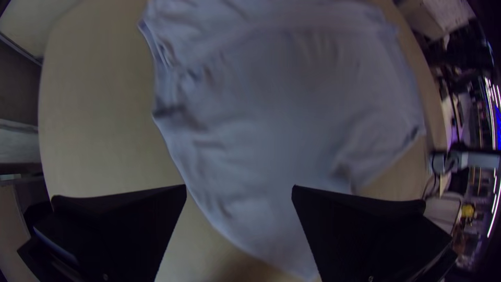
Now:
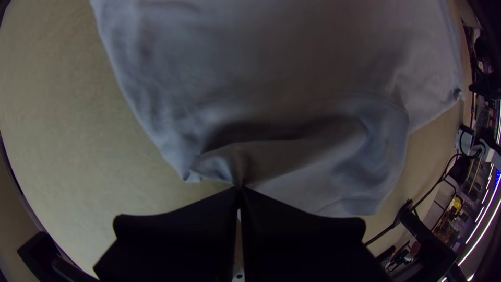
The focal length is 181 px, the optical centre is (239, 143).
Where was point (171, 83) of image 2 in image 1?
[216, 185]
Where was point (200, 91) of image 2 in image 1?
[230, 189]
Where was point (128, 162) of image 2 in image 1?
[187, 225]
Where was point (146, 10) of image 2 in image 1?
[198, 145]
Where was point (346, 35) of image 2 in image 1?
[302, 145]
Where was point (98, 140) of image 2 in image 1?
hidden
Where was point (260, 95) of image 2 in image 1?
[258, 188]
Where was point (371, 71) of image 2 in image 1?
[320, 161]
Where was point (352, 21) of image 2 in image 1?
[306, 135]
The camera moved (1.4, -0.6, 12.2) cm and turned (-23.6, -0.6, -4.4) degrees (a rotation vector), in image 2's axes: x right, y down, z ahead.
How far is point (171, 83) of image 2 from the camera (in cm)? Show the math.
In image 1: (216, 185)
Lens distortion: too large to triangulate
Depth by eye: about 9.8 cm
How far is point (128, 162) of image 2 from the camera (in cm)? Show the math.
In image 1: (187, 225)
Lens distortion: too large to triangulate
Depth by eye: about 11.7 cm
